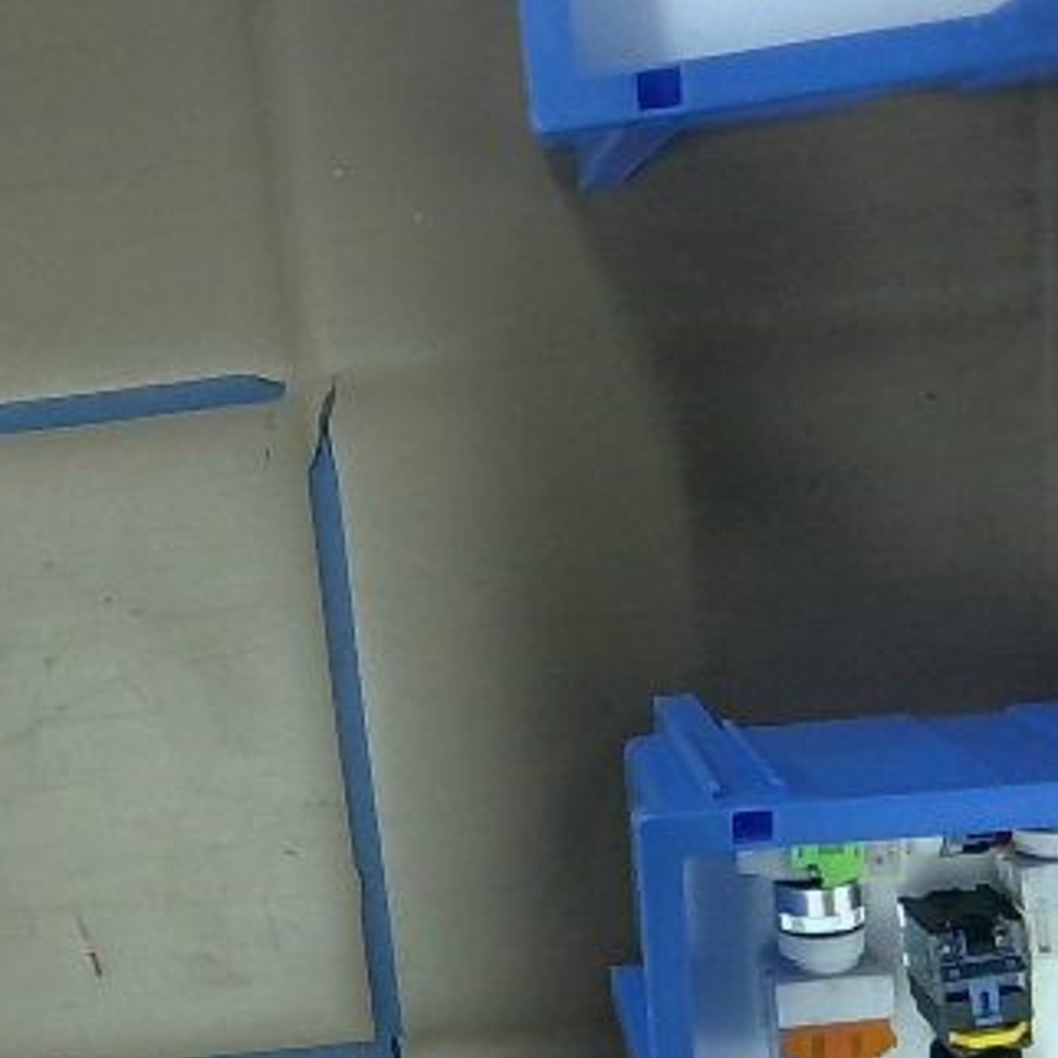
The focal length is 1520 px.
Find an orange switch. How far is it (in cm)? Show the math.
Pixel: (839, 1049)
Endpoints: (784, 1057), (892, 1047)
Size in pixels = √((892 − 784)² + (1057 − 1047)²) = 108 px
Actual size ≈ 3.3 cm
Depth = focal length × actual size / size in pixels = 1520 × 3.3 / 108 = 46.4 cm
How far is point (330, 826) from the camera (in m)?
0.528
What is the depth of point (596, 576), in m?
0.506
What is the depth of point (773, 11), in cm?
46.5
